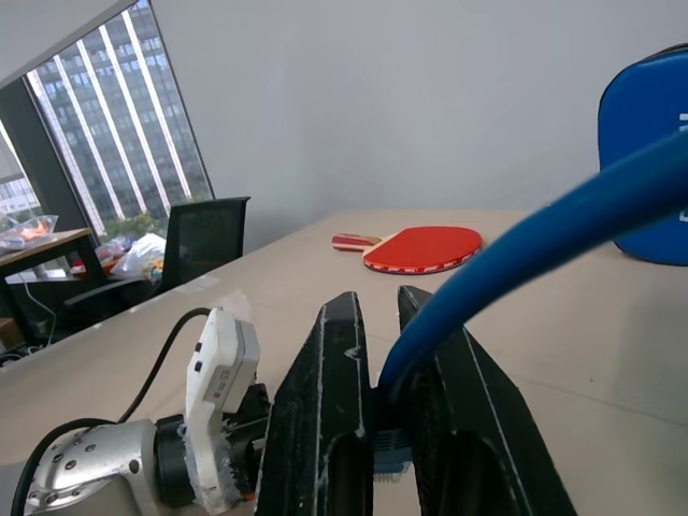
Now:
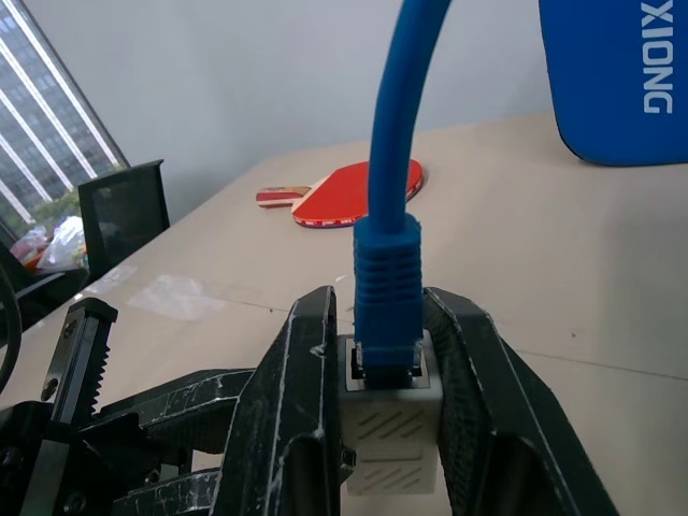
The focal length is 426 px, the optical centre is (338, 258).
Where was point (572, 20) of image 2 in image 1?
[624, 140]
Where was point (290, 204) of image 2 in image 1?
[361, 250]
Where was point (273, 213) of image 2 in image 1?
[345, 255]
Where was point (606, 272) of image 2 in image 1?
[628, 339]
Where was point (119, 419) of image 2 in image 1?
moved
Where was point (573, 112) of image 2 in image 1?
hidden
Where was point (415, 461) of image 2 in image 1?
on the gripper
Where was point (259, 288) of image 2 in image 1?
hidden
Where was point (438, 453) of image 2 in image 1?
on the gripper
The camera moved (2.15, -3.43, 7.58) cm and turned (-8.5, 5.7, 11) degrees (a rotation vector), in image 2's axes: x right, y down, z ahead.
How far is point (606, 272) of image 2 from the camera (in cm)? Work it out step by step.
Same point in image 1: (628, 339)
Lens distortion: small
Without the rotation = (628, 339) rotated by (8.5, -5.7, -11) degrees = (571, 223)
Parallax in y = 223 - 272 = -49 px
Pixels from centre = 223 - 258 = -35 px
Depth = (focal length × move down - pixels from centre × move ahead) / parallax = (426 × (-3.43) - (-35) × 7.58) / (-49) = (-1461.18 - (-265.3)) / (-49) = -1195.88 / (-49) = 24.4 cm
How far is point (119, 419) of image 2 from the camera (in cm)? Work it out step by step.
Same point in image 1: it moved, so can't triangulate
Depth by eye ≈ 11.6 cm
